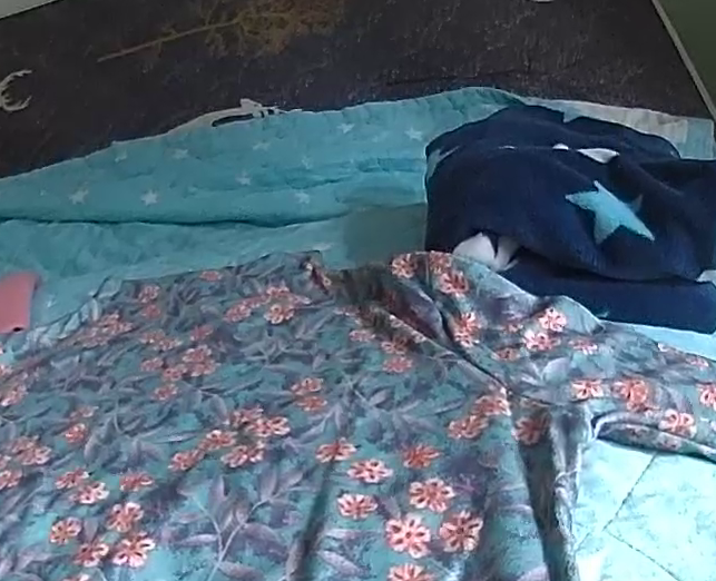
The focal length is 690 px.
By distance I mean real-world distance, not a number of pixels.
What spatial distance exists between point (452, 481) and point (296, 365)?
0.147 metres

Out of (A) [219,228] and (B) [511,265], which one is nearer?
(B) [511,265]

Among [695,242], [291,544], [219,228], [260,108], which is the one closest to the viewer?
[291,544]

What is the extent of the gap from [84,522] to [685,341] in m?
0.372

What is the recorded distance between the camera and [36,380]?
43.9cm

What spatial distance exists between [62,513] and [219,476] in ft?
0.258

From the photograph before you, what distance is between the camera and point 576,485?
0.269m

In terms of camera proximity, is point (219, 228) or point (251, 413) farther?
point (219, 228)

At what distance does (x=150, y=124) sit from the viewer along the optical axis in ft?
3.637

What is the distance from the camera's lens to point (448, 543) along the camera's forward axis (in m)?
0.251

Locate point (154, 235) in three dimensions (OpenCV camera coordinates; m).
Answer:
(-0.258, -0.080, 0.873)

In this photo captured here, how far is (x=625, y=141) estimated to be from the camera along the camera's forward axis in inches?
20.63

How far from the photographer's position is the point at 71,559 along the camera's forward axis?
0.857 ft

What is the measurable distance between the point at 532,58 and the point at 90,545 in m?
1.058

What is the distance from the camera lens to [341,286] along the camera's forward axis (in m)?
0.492

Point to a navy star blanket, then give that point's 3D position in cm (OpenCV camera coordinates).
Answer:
(590, 222), at (14.2, -4.9, 41.4)

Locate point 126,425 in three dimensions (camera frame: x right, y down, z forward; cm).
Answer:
(-12.8, 7.2, 36.3)

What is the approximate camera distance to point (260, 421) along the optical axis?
343mm
